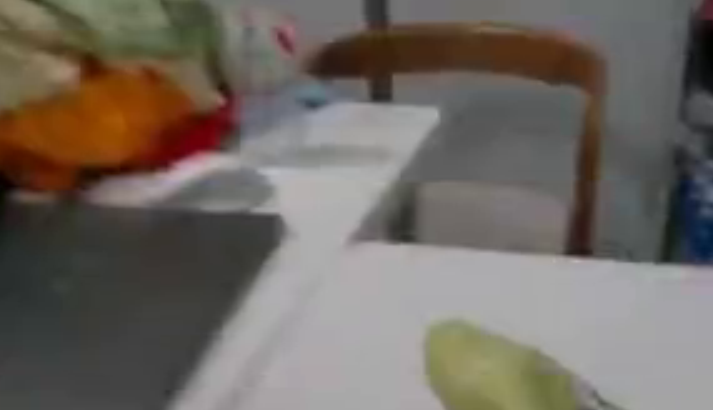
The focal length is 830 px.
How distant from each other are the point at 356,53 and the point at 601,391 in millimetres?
1191

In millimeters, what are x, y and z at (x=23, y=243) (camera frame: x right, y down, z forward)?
(-250, 32, 675)

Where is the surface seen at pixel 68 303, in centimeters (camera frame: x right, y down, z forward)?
(-18.8, 6.7, 57.9)

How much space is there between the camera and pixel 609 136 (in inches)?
72.04

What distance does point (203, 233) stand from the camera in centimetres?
67.4

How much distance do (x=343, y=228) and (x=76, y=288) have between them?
8.29 inches

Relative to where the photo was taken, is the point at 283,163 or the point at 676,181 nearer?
the point at 283,163

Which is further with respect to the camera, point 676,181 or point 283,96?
point 676,181

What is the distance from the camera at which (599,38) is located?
5.824ft

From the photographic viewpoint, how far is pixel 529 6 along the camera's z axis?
71.18 inches

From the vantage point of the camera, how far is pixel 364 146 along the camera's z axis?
0.90 m

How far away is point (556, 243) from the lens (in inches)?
54.08

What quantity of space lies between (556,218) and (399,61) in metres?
0.43

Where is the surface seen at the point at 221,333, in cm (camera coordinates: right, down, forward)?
(-8.6, 8.5, 55.5)

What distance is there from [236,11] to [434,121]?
0.26m

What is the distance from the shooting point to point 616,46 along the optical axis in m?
1.76

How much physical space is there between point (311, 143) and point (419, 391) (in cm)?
47.6

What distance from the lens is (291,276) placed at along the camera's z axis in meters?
0.63

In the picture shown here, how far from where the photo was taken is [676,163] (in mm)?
1175

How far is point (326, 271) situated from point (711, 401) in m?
0.30
